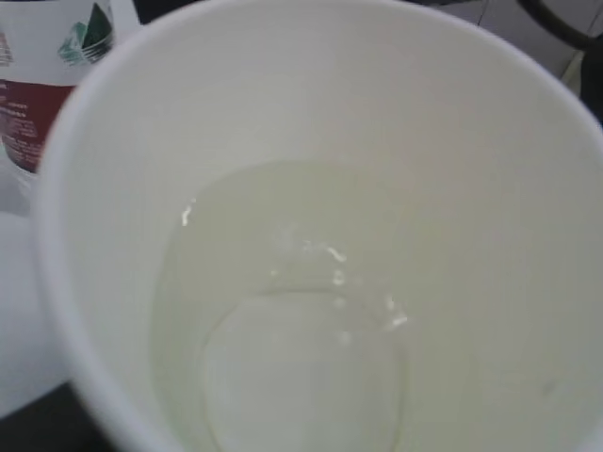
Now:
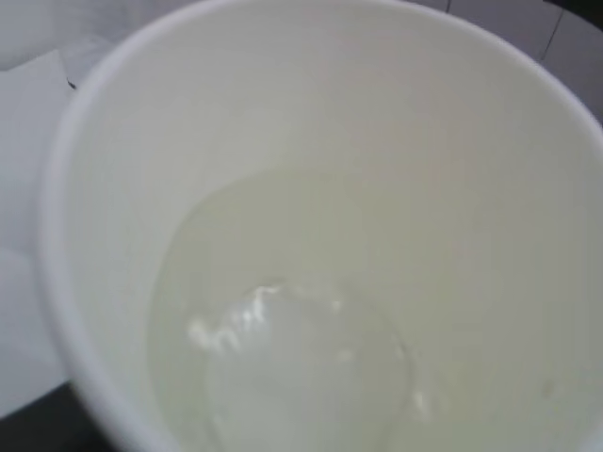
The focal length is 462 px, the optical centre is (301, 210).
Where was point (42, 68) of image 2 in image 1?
out of view
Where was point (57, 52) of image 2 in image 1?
out of view
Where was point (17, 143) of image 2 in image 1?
out of view
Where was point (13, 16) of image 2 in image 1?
out of view
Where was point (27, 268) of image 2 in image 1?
out of view
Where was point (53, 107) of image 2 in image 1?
out of view
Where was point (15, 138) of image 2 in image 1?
out of view
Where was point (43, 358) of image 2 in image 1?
out of view
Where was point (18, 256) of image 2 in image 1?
out of view
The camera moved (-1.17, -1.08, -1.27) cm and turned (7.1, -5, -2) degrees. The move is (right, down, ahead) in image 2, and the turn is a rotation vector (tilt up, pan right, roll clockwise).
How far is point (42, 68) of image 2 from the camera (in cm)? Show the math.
In image 1: out of view, so can't triangulate
Depth ~ 47.1 cm
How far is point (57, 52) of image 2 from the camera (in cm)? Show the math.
In image 1: out of view, so can't triangulate
Depth ~ 50.3 cm
